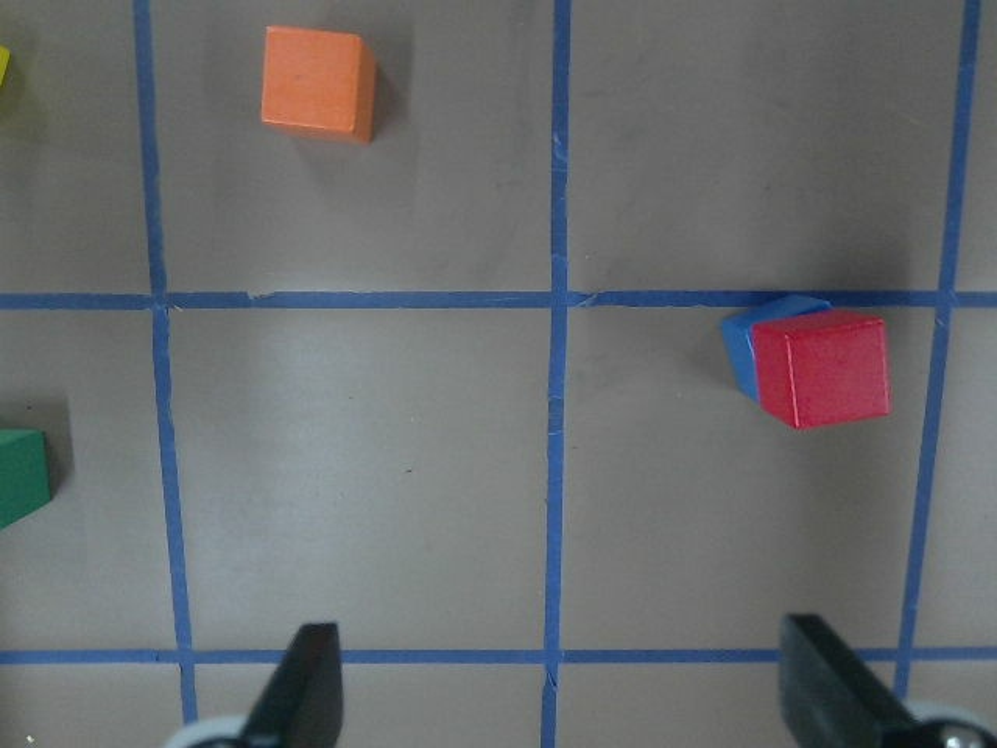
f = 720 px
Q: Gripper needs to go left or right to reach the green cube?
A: left
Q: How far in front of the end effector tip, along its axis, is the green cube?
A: roughly 27.6 cm
